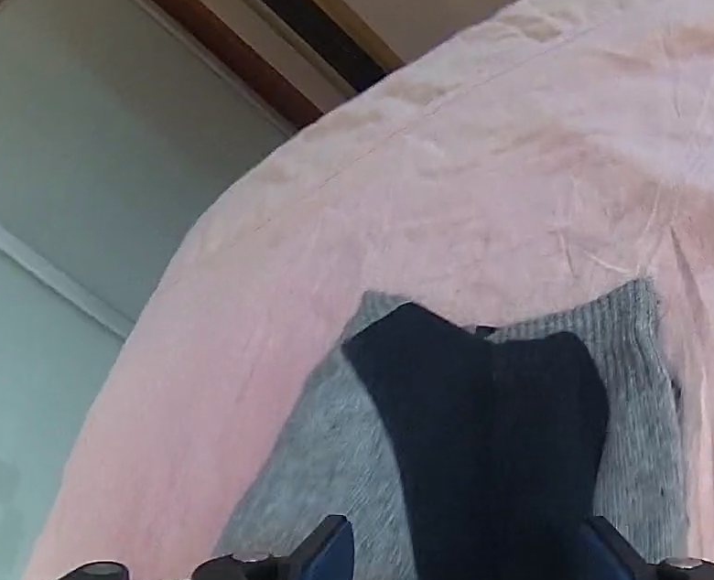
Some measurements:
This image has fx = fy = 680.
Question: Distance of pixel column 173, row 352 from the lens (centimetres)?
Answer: The depth is 62.4 cm.

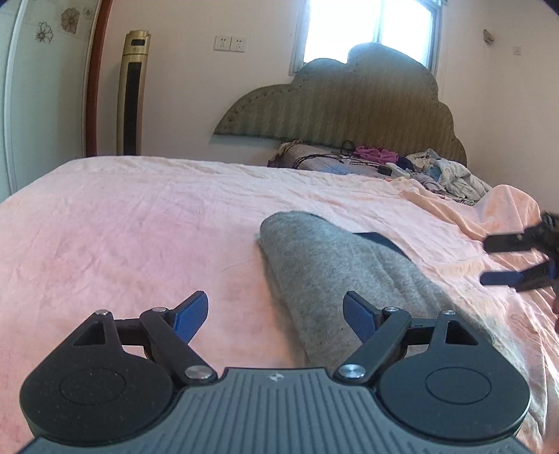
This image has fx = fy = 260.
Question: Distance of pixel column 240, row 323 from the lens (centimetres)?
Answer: The depth is 22.5 cm.

